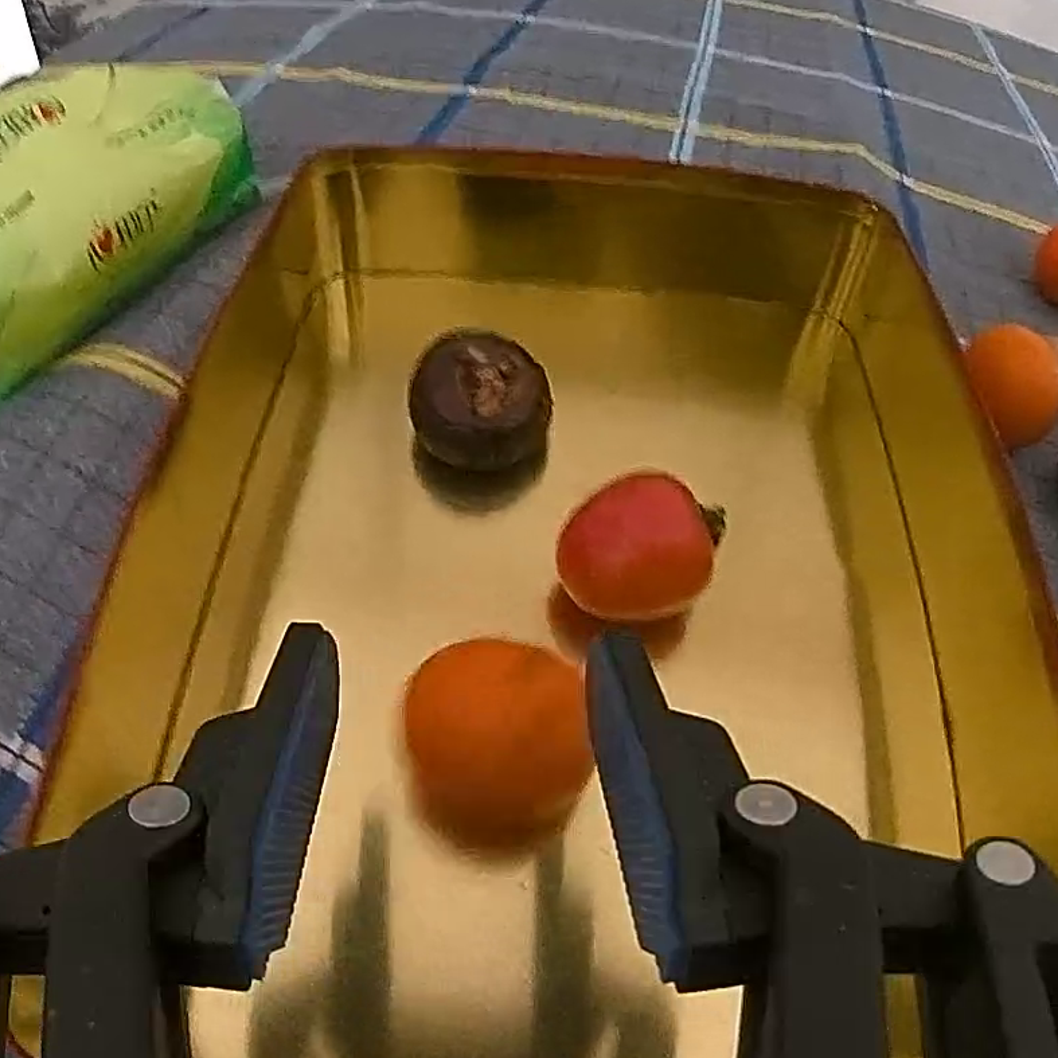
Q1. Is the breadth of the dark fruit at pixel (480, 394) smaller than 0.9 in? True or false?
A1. False.

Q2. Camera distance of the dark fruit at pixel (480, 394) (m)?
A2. 0.202 m.

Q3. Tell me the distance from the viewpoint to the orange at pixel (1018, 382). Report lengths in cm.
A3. 19.9 cm.

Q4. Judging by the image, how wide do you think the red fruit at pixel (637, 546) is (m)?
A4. 0.032 m.

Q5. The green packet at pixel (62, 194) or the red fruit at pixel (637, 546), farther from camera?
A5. The green packet.

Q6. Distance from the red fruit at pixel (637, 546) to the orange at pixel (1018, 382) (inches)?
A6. 5.3 in.

